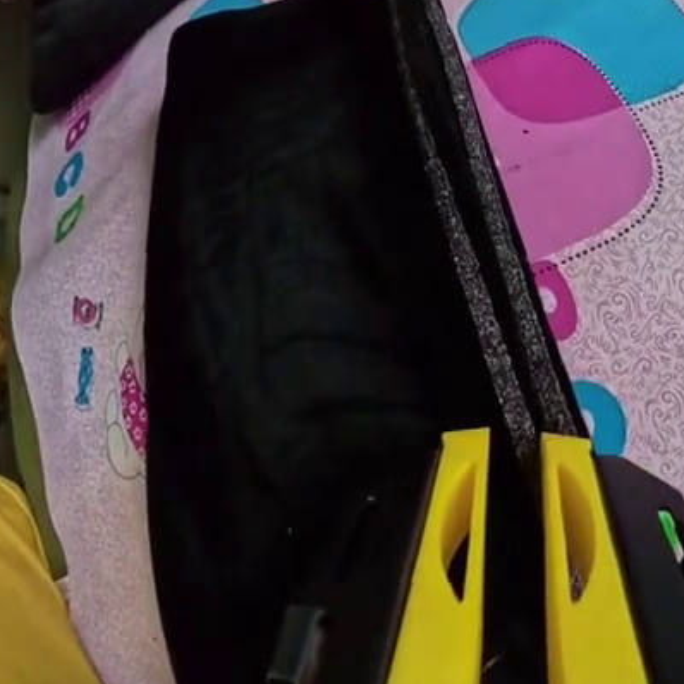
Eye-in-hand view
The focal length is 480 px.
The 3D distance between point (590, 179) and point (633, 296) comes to 2.6 inches.
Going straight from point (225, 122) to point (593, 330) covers 11.1 inches.
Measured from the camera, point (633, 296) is 7.7 inches away.
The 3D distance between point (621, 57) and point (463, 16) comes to 4.3 inches.
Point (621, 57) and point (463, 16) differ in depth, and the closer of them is point (621, 57).
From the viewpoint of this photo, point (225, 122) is 13.2 inches away.
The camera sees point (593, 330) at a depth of 7.9 inches.
